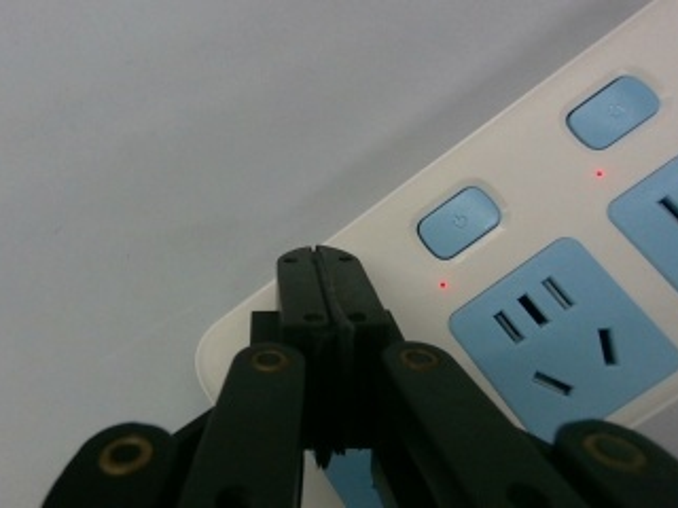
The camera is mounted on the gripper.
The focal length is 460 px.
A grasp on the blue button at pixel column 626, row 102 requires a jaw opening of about 11 mm.
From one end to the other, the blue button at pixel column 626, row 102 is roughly 19 mm.
